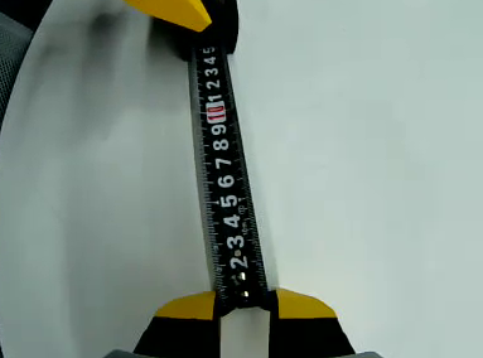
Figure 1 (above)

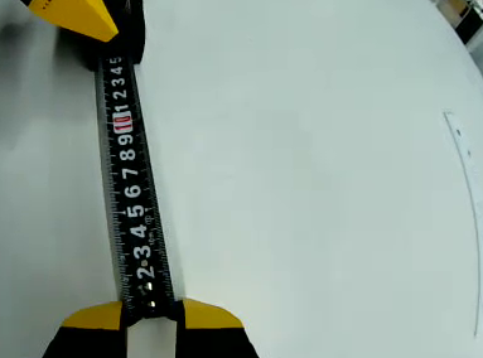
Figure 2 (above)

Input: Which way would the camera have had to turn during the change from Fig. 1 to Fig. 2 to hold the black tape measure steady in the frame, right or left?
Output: left
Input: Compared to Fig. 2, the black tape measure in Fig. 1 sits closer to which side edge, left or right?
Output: right
